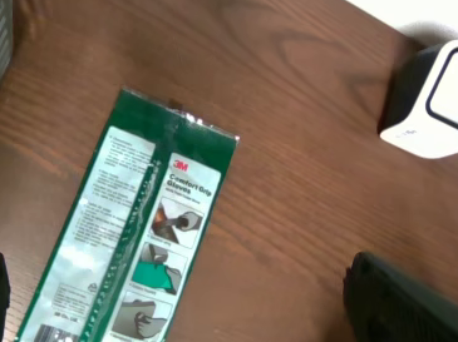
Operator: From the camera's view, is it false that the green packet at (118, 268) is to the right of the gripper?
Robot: yes
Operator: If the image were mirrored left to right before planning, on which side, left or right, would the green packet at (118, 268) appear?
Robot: right
